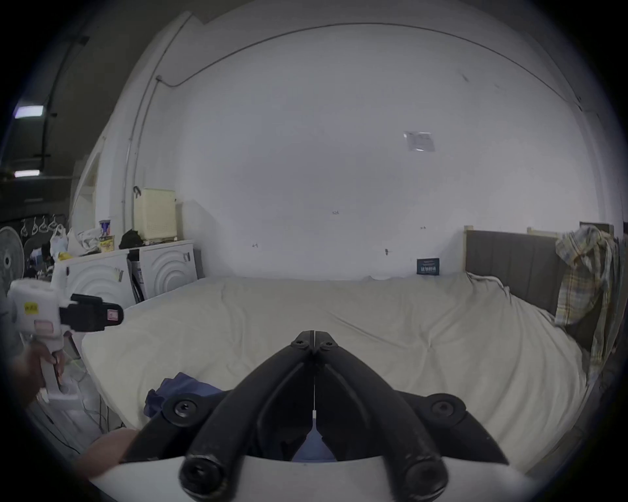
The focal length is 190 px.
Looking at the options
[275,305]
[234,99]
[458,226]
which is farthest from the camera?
[234,99]

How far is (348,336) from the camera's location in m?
0.548

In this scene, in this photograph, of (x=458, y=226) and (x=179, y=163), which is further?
(x=179, y=163)

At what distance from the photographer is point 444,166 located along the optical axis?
104.1cm

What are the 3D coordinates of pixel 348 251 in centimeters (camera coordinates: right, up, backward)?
(23.9, -0.1, -127.8)

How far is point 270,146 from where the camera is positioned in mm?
1309

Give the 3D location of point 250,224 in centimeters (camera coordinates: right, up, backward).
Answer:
(-50.8, 21.6, -142.3)

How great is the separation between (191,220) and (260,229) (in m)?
0.824

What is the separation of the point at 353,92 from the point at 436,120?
0.696m

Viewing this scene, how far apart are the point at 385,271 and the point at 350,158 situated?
838mm

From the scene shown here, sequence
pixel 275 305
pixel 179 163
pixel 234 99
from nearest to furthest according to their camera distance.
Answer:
1. pixel 275 305
2. pixel 234 99
3. pixel 179 163

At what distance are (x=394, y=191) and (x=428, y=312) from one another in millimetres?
862

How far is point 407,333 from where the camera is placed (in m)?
0.505

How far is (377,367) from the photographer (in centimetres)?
39.2

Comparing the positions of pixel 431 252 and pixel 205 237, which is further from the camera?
pixel 205 237

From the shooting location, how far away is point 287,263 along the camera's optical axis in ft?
4.548

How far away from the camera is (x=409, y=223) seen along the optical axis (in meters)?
1.163

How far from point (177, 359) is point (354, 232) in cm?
119.3

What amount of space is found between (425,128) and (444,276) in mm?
1079

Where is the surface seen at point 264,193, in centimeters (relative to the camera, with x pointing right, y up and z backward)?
(-38.0, 44.7, -136.6)

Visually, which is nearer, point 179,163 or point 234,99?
point 234,99

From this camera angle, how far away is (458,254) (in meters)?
1.089

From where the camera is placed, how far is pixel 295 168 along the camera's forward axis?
4.230ft
